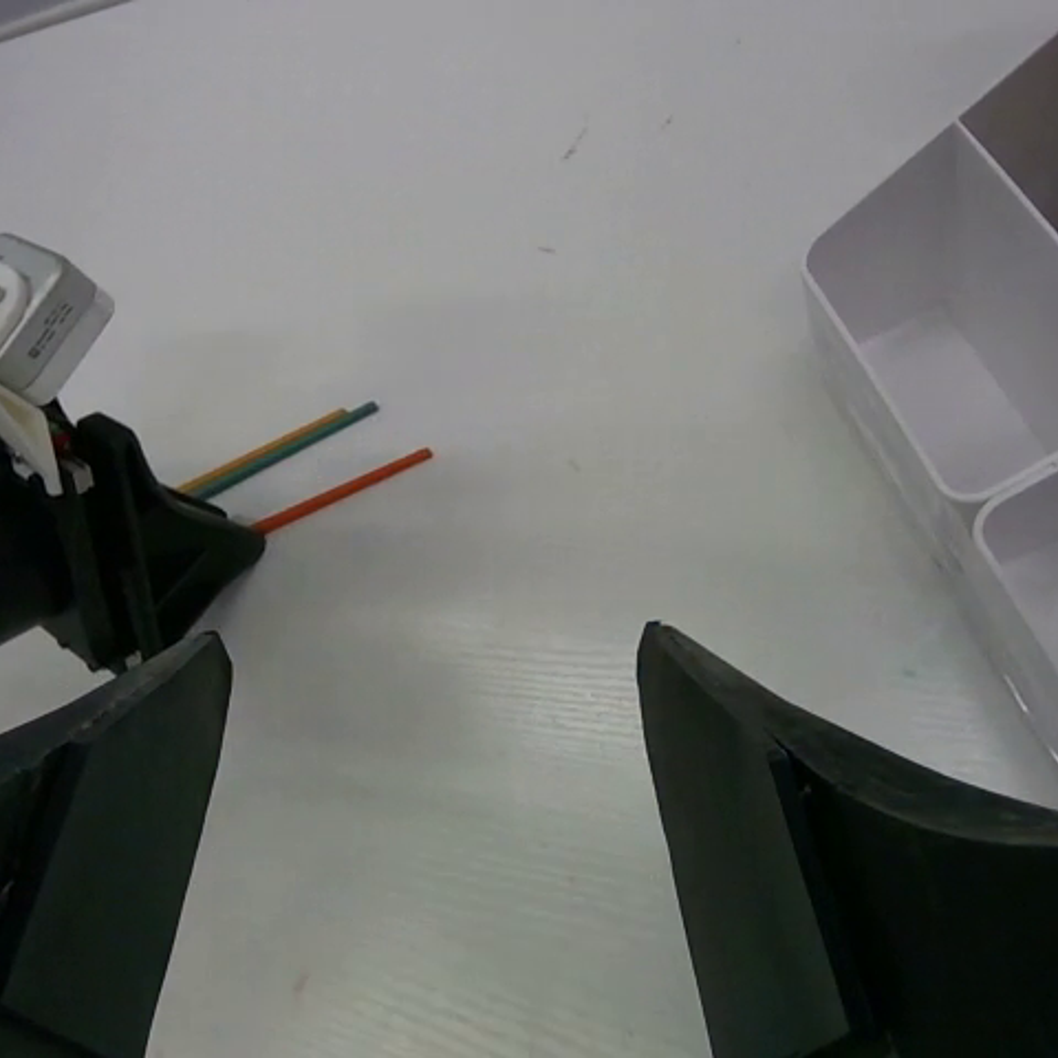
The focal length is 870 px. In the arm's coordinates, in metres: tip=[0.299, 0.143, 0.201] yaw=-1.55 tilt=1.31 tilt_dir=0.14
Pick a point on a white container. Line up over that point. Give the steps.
White container: pixel (944, 386)
Where the gripper would land: (671, 779)
Gap right in the image ≈ 0.109 m
Gap up in the image ≈ 0.121 m
Image right, in the arm's axes = (cos(yaw), sin(yaw)) = (cos(-1.55), sin(-1.55)) = (0.021, -1.000)
Image up, in the arm's axes = (-sin(yaw), cos(yaw)) = (1.000, 0.021)
Move = gap right × image right + gap up × image up = 0.109 × (0.021, -1.000) + 0.121 × (1.000, 0.021) = (0.123, -0.106) m
New position = tip + move = (0.299, 0.143) + (0.123, -0.106) = (0.422, 0.037) m
Distance to move = √(0.123² + (-0.106)²) = 0.162 m
Already lined up (within 0.02 m)? 0.162 ≥ 0.02, so no
